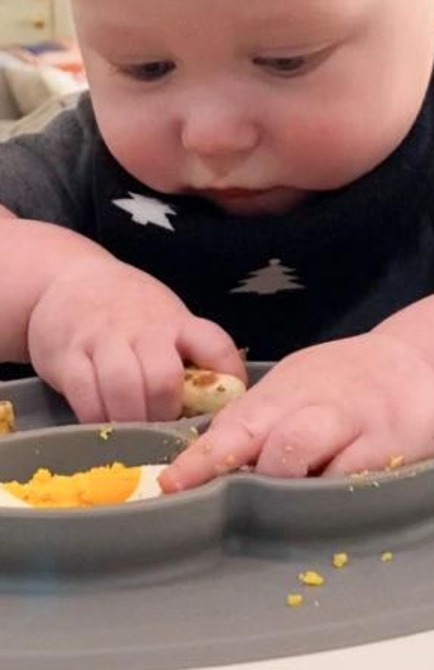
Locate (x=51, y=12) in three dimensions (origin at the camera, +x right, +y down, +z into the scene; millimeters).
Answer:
(-777, -1506, 6100)

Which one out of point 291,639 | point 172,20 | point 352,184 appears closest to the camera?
point 291,639

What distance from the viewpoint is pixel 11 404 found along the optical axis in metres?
0.61

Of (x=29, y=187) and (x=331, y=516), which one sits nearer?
(x=331, y=516)

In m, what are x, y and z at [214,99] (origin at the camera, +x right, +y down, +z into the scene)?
(0.00, -0.11, 0.60)

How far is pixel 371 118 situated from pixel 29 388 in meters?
0.21

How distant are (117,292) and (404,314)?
0.46ft

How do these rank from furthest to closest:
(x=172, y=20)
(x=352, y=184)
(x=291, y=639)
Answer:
(x=352, y=184) > (x=172, y=20) > (x=291, y=639)

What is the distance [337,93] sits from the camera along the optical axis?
0.61 metres

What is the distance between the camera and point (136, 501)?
43cm

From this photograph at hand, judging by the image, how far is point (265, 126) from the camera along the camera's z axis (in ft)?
2.03

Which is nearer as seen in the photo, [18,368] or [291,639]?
[291,639]

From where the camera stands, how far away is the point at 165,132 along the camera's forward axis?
63 cm

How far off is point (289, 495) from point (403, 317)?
0.14m

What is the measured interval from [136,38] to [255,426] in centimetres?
20

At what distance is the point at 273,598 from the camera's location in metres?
0.42

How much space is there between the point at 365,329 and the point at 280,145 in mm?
179

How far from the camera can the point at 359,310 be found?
78cm

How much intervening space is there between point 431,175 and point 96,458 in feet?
1.01

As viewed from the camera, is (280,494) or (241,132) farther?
(241,132)

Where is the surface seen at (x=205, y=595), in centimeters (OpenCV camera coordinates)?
(0, 8, 43)

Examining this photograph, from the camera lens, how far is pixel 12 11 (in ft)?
20.3

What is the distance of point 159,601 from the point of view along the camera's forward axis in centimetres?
42
